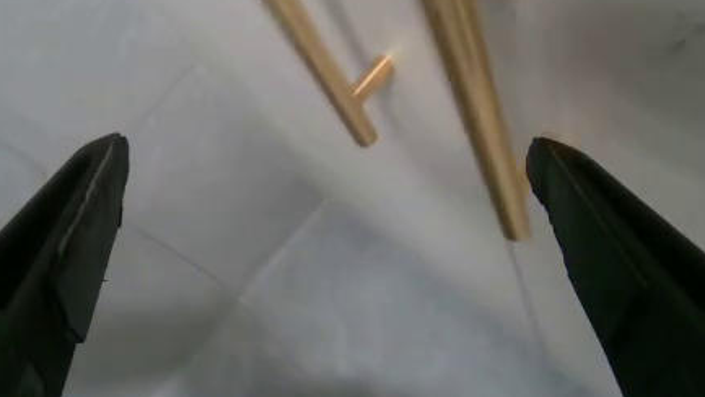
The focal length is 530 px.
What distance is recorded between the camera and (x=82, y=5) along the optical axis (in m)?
0.488

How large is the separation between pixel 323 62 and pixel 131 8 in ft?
1.348

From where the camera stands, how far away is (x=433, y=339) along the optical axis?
30.47 inches

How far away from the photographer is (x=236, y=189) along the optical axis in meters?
0.774

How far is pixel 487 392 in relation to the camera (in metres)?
0.722

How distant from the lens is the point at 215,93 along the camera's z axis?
65.6 cm

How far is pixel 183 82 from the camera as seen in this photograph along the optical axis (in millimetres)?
614

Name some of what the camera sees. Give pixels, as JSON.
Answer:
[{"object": "gold handles", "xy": [466, 52]}]

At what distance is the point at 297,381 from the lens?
816 millimetres

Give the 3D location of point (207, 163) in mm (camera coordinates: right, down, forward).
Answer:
(-197, -48, 708)

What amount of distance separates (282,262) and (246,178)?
0.653ft

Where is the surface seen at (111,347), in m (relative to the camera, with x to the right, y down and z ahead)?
(-0.359, 0.223, 0.775)

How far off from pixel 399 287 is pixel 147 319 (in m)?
0.386

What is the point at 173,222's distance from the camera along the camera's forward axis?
0.722 m

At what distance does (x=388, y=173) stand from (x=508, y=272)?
0.119m
